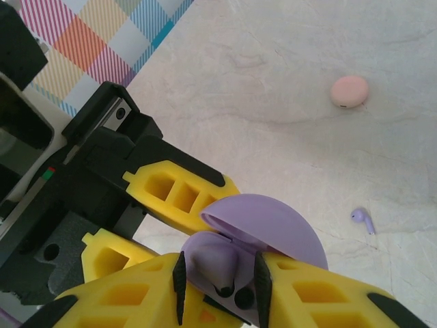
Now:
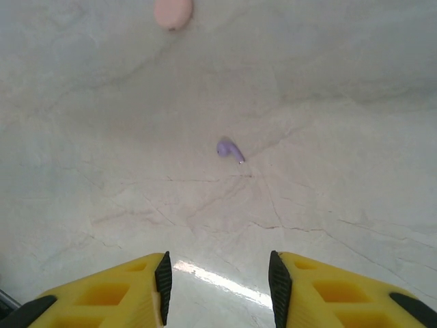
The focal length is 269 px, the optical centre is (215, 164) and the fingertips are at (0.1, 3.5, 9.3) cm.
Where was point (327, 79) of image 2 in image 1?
out of view
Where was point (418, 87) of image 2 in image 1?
out of view
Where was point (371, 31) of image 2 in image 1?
out of view
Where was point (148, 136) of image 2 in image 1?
[287, 176]
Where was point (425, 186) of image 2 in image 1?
out of view
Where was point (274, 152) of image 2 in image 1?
[407, 238]
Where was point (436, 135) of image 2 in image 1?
out of view
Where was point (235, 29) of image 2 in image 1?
[401, 127]
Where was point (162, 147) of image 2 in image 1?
[297, 191]
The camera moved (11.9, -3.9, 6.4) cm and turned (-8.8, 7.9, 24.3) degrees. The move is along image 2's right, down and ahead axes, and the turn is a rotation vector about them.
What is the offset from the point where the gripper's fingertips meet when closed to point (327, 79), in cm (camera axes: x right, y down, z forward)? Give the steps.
Match in image 1: out of view, so can't triangulate
Estimated depth ≈ 24.5 cm
Right of the camera = (x - centre x) · depth / focal length = (327 - 215) · 24.5 / 269 = 10.2 cm
Down from the camera = (y - centre y) · depth / focal length = (79 - 164) · 24.5 / 269 = -7.7 cm
Offset = (right, down, depth) - fingertips = (10.2, -7.7, 24.5) - (0.1, 3.5, 9.3) = (10.1, -11.2, 15.2) cm
Between the fingers? no
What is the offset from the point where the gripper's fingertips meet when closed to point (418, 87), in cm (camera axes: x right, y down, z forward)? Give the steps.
Match in image 1: out of view, so can't triangulate
Estimated depth ≈ 21.5 cm
Right of the camera ≈ 16.4 cm
Down from the camera ≈ -6.2 cm
Offset = (right, down, depth) - fingertips = (16.4, -6.2, 21.5) - (0.1, 3.5, 9.3) = (16.3, -9.7, 12.2) cm
Between the fingers? no
